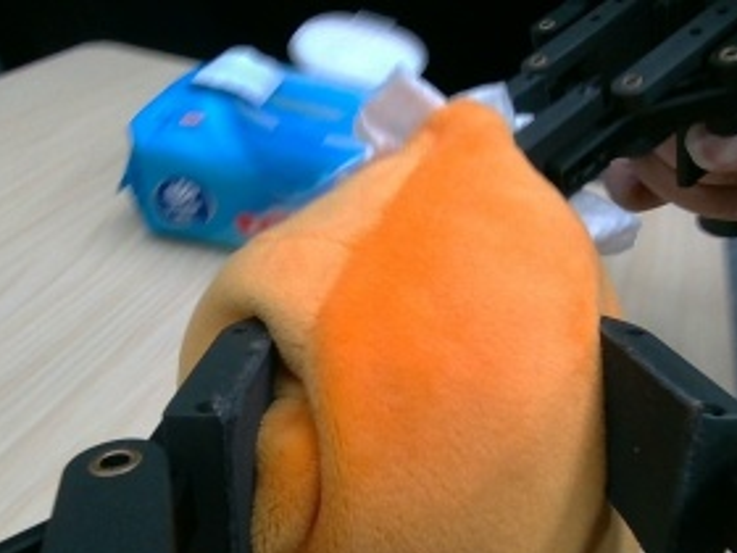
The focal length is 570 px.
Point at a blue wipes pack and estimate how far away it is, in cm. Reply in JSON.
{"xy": [246, 146], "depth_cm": 29.9}
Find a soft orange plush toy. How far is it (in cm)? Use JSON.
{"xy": [427, 293], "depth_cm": 8.7}
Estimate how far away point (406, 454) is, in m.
0.078
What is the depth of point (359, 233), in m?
0.093
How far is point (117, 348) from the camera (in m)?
0.276
